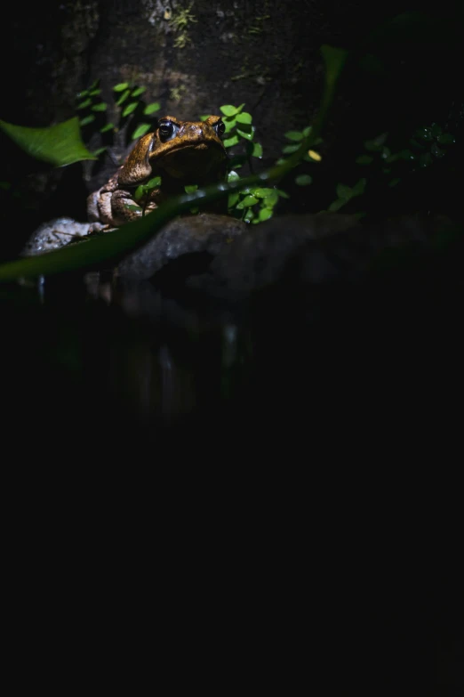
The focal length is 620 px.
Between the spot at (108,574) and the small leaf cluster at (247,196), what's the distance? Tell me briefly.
About 14 inches.
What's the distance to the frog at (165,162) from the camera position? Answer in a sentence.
It's roughly 18 inches from the lens.
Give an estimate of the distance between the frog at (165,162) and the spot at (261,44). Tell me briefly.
5 inches
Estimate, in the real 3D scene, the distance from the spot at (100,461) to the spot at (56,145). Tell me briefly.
Approximately 14 inches.
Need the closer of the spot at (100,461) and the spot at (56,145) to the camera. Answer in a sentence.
I'd say the spot at (100,461).
